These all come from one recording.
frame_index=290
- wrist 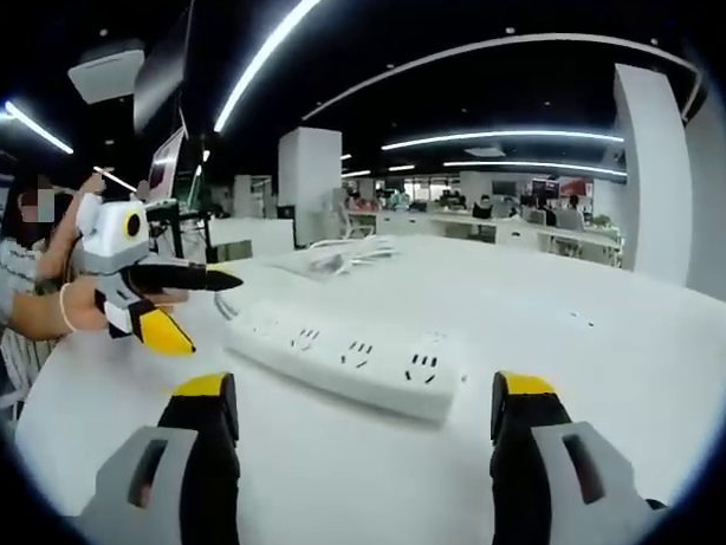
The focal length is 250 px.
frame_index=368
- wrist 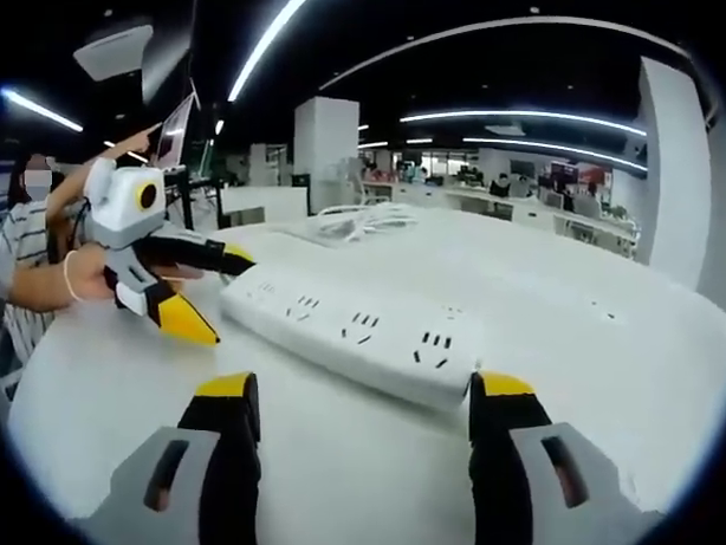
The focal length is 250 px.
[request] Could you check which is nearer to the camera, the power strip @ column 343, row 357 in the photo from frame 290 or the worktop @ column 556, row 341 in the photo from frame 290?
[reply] The power strip
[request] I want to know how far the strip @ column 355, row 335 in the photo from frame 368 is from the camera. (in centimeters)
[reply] About 14.0cm
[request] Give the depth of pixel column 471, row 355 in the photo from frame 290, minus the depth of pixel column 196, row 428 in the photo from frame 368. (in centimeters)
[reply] 14.3cm
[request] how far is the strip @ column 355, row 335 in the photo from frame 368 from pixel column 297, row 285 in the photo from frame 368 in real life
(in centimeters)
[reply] About 7.5cm
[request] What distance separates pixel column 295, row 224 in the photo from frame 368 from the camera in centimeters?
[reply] About 56.5cm
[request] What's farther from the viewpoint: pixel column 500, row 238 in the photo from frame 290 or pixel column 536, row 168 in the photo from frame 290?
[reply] Pixel column 536, row 168 in the photo from frame 290
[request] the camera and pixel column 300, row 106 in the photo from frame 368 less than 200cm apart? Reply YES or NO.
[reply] NO
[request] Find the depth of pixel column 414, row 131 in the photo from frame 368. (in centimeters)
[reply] About 464.9cm
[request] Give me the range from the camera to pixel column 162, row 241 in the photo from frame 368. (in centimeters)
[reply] About 18.8cm
